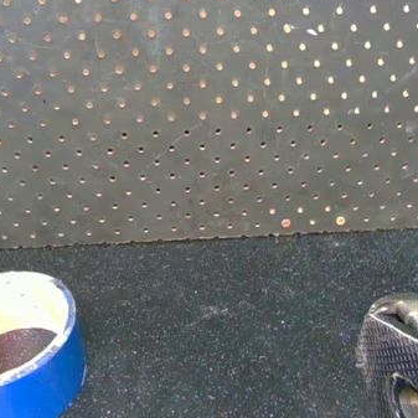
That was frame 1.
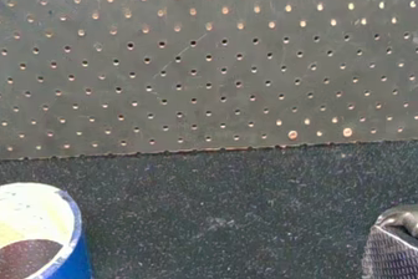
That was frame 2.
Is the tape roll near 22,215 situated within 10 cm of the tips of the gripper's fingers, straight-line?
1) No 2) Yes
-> 1
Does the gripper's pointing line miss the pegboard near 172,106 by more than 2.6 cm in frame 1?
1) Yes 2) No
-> 2
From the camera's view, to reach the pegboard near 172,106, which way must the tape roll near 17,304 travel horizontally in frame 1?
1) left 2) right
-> 2
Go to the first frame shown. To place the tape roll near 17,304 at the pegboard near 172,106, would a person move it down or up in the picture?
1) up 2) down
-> 1
